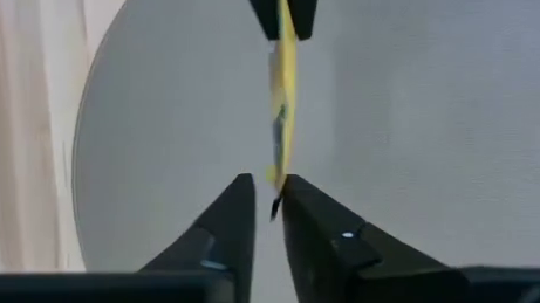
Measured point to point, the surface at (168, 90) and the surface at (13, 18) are 171 mm apart.
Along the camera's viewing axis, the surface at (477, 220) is 210 mm out.
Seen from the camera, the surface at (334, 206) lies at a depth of 86 mm.
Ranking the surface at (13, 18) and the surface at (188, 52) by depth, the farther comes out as the surface at (13, 18).
